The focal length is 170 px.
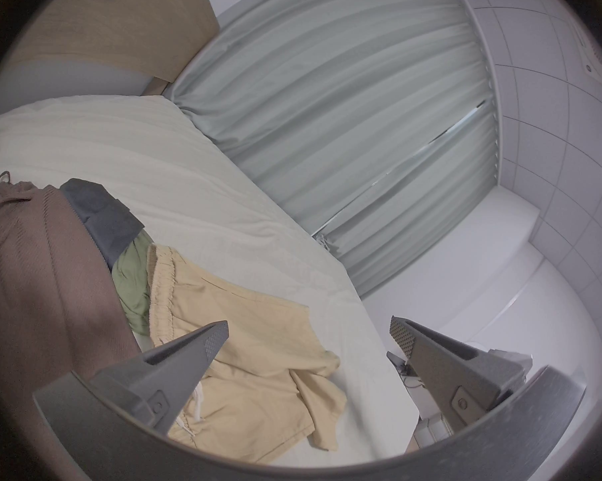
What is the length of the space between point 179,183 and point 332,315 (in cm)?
73.7

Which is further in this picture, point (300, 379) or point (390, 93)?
point (390, 93)

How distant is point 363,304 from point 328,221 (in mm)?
1424

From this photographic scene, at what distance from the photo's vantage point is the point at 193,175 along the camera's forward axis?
0.494 m

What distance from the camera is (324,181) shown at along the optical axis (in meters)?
1.180

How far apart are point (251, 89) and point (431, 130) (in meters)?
1.373

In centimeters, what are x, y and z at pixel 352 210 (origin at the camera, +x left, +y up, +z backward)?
(-43.0, 24.5, -138.2)

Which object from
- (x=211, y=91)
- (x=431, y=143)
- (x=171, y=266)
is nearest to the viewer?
(x=171, y=266)

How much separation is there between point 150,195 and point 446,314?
8.943ft

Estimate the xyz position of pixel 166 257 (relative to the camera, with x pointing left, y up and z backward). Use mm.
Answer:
(186, -25, -204)

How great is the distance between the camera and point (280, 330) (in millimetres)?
394

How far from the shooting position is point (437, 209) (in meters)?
1.549

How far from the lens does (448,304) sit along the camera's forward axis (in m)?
1.656

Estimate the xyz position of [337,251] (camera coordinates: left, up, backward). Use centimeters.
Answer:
(-34.7, -10.5, -161.6)

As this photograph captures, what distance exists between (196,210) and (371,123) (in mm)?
1163

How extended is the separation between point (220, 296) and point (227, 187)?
1.657 feet

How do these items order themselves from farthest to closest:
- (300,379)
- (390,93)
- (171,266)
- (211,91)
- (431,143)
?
(431,143)
(390,93)
(211,91)
(300,379)
(171,266)

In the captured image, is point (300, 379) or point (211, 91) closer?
point (300, 379)

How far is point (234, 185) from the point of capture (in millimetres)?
749

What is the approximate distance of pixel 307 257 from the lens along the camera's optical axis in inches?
38.23

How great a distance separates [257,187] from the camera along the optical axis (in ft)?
3.486

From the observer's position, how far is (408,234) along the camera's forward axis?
1.670 meters

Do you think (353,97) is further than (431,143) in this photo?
No
